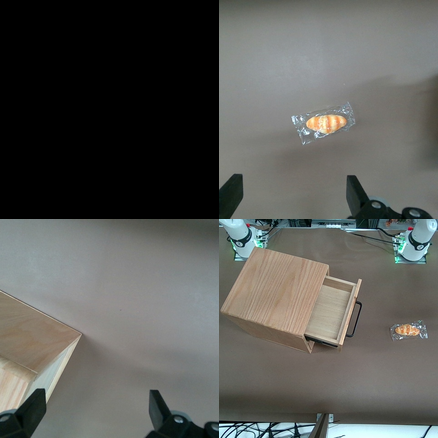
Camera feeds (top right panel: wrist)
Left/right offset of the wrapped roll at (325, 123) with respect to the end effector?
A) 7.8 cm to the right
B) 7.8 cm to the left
A
